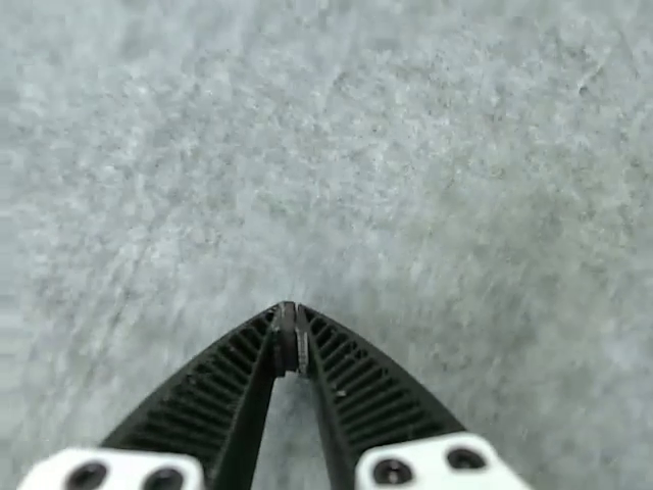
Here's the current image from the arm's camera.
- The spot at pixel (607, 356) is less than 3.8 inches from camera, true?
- No
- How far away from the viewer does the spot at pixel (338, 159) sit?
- Close to 6.1 inches.
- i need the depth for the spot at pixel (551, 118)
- 6.4 inches from the camera.
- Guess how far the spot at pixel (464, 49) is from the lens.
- Somewhere near 6.6 inches.
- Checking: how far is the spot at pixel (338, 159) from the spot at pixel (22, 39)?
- The distance is about 4.5 inches.
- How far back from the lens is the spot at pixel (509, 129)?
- 6.4 inches from the camera.
